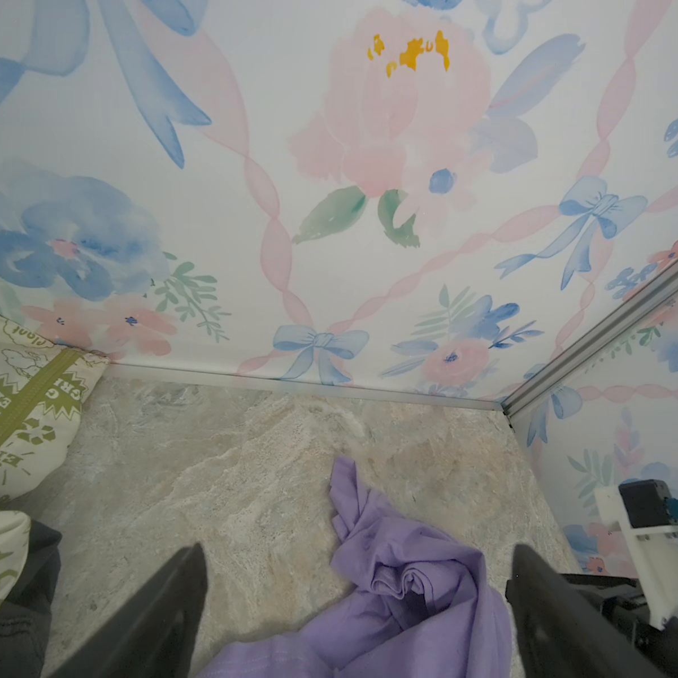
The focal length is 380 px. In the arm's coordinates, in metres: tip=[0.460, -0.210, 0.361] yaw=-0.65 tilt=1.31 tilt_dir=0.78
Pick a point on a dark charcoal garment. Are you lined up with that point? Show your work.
Dark charcoal garment: pixel (4, 651)
Spot straight below the gripper: below the picture
Gap right in the picture ≈ -0.106 m
Gap up in the picture ≈ 0.019 m
Picture right, in the arm's axes = (cos(yaw), sin(yaw)) = (cos(-0.65), sin(-0.65)) = (0.796, -0.605)
Picture up, in the arm's axes = (-sin(yaw), cos(yaw)) = (0.605, 0.796)
Move = gap right × picture right + gap up × picture up = -0.106 × (0.796, -0.605) + 0.019 × (0.605, 0.796) = (-0.073, 0.079) m
Goal = tip + move = (0.460, -0.210) + (-0.073, 0.079) = (0.387, -0.131) m
Distance to move = √((-0.073)² + 0.079²) = 0.108 m
Lined up (within 0.02 m)? 0.108 ≥ 0.02, so no
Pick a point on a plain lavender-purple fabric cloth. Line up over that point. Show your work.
Plain lavender-purple fabric cloth: pixel (422, 622)
Spot straight below the gripper: below the picture
Gap right in the picture ≈ 0.232 m
Gap up in the picture ≈ 0.067 m
Picture right, in the arm's axes = (cos(yaw), sin(yaw)) = (cos(-0.65), sin(-0.65)) = (0.796, -0.605)
Picture up, in the arm's axes = (-sin(yaw), cos(yaw)) = (0.605, 0.796)
Move = gap right × picture right + gap up × picture up = 0.232 × (0.796, -0.605) + 0.067 × (0.605, 0.796) = (0.225, -0.087) m
Goal = tip + move = (0.460, -0.210) + (0.225, -0.087) = (0.685, -0.297) m
Distance to move = √(0.225² + (-0.087)²) = 0.241 m
Already lined up (within 0.02 m)? 0.241 ≥ 0.02, so no
